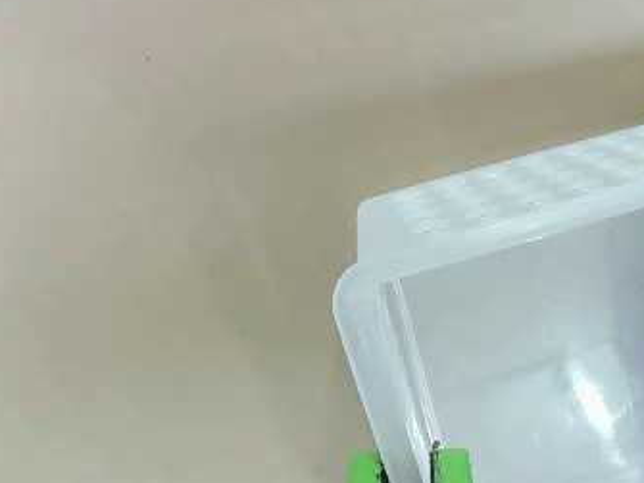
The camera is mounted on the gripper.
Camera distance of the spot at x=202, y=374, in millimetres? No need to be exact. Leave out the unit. 257
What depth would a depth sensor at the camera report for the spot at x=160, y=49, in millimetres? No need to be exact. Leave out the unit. 219
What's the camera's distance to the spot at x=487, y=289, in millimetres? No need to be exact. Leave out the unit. 229
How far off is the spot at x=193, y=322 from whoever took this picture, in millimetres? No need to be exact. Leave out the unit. 250
